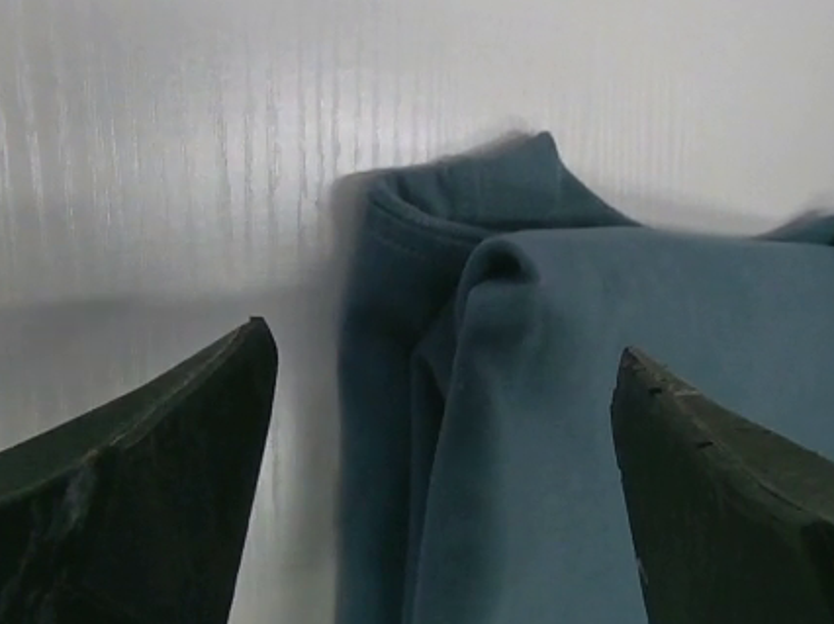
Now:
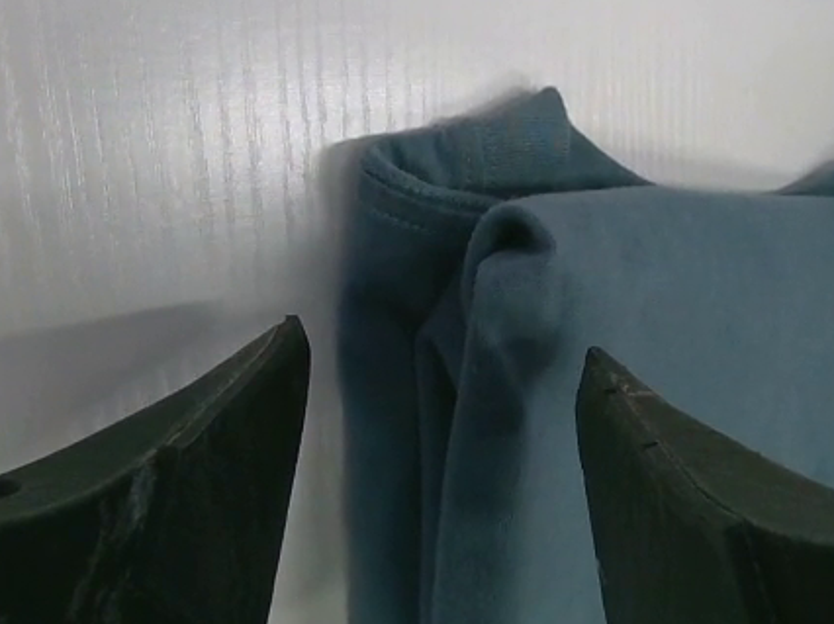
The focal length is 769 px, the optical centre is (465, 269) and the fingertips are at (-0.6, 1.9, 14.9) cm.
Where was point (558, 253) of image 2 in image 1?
[543, 284]
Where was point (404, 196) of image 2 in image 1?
[406, 225]
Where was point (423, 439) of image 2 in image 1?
[413, 447]
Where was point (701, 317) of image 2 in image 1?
[677, 350]
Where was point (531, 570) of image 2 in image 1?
[505, 571]
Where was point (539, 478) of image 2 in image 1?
[520, 488]
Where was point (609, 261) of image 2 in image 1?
[592, 293]
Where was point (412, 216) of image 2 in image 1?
[412, 243]
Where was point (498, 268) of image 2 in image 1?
[486, 295]
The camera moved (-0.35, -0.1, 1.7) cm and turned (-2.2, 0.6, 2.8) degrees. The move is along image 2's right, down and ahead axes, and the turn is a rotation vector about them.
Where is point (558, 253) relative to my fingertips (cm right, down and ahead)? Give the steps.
Match in image 1: (543, 284)
Lens distortion: small
With the camera's turn undone = (543, 284) rotated by (2.2, -0.6, -2.8) degrees = (535, 251)
Parallax in x = 535 - 558 = -23 px
Pixels from centre = 535 - 465 = 70 px
Depth = (focal length * move right - pixels from centre * move ahead) / parallax = (769 * (-0.35) - 70 * 1.7) / (-23) = (-269.15 - 119) / (-23) = -388.15 / (-23) = 16.9 cm
Right of the camera = (x - centre x) * depth / focal length = (558 - 465) * 16.9 / 769 = 2.0 cm
Down from the camera = (y - centre y) * depth / focal length = (253 - 269) * 16.9 / 769 = -0.4 cm
From the fingertips = (right, down, depth) - fingertips = (2.0, -0.4, 16.9) - (-0.6, 1.9, 14.9) = (2.6, -2.3, 2.0) cm
Between the fingers? no
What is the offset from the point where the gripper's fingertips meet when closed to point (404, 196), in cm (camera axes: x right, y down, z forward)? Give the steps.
Match in image 1: (406, 225)
Lens distortion: small, but the shift is too small to rely on once the turn is undone
Depth by eye ~ 16.8 cm
Right of the camera = (x - centre x) * depth / focal length = (404 - 465) * 16.8 / 769 = -1.3 cm
Down from the camera = (y - centre y) * depth / focal length = (196 - 269) * 16.8 / 769 = -1.6 cm
From the fingertips = (right, down, depth) - fingertips = (-1.3, -1.6, 16.8) - (-0.6, 1.9, 14.9) = (-0.7, -3.5, 1.9) cm
Between the fingers? no
